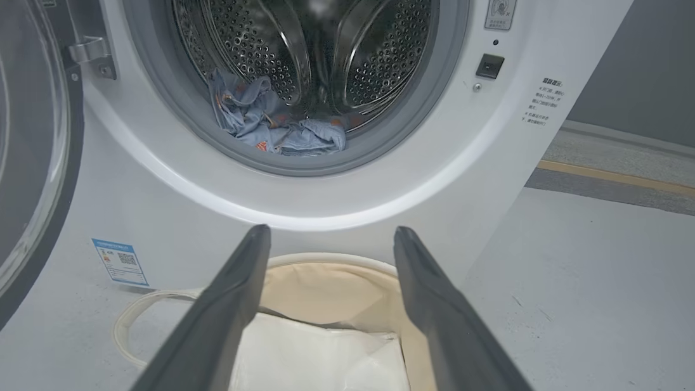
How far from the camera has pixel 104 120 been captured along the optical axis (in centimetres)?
38.4

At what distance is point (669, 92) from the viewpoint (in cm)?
140.3

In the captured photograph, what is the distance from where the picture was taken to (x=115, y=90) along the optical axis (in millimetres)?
378

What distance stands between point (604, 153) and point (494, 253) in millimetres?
886

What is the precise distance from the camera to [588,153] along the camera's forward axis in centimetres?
130.8

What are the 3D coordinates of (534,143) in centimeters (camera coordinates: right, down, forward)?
(22.2, -6.1, 37.3)

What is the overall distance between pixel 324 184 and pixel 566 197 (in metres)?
1.209

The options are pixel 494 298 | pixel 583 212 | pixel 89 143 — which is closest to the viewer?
pixel 89 143

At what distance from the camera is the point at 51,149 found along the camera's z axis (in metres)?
0.293

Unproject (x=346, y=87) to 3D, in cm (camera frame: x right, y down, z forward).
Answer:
(-0.4, -25.6, 76.4)

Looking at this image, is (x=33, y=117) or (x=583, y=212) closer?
(x=33, y=117)

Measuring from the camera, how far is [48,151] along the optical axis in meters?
0.290

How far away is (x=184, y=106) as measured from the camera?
38.7 cm

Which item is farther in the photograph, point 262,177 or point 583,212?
point 583,212

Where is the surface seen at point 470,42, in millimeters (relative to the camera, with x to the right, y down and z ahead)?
(128, -158, 334)

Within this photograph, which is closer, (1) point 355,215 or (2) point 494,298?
(1) point 355,215

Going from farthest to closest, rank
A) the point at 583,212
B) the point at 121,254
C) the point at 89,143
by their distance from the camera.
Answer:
1. the point at 583,212
2. the point at 121,254
3. the point at 89,143

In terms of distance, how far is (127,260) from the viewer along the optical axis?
0.531 m

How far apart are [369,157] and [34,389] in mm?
634

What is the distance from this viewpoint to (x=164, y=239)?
494mm

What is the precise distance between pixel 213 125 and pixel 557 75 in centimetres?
39.9

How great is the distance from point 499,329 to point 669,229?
3.418 ft

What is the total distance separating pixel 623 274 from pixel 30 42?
1.339 m
